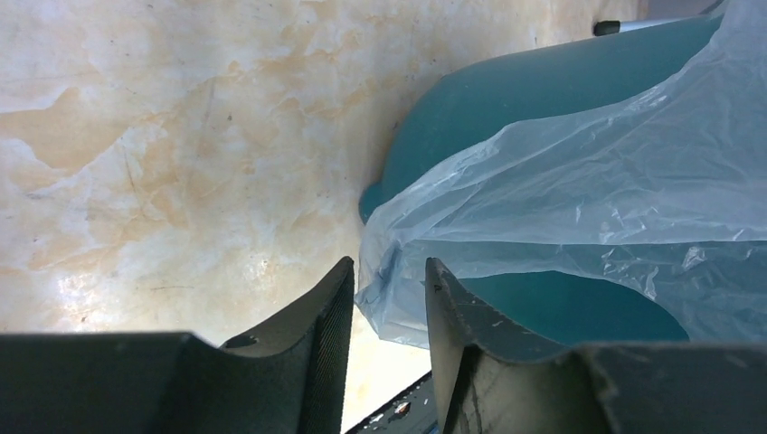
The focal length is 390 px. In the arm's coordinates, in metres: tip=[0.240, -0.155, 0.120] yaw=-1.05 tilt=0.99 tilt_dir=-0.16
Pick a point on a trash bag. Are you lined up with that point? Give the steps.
Trash bag: at (610, 193)
Spot straight below the gripper: (261, 227)
Gap right in the image ≈ 0.064 m
Gap up in the image ≈ 0.029 m
Image right, in the arm's axes = (cos(yaw), sin(yaw)) = (cos(-1.05), sin(-1.05)) = (0.498, -0.867)
Image up, in the arm's axes = (-sin(yaw), cos(yaw)) = (0.867, 0.498)
Move = gap right * image right + gap up * image up = 0.064 * (0.498, -0.867) + 0.029 * (0.867, 0.498) = (0.057, -0.041) m
New position = tip + move = (0.240, -0.155) + (0.057, -0.041) = (0.297, -0.196) m
Length of the move = sqrt(0.057^2 + (-0.041)^2) = 0.070 m
Lined up (within 0.02 m)? 0.070 >= 0.02, so no
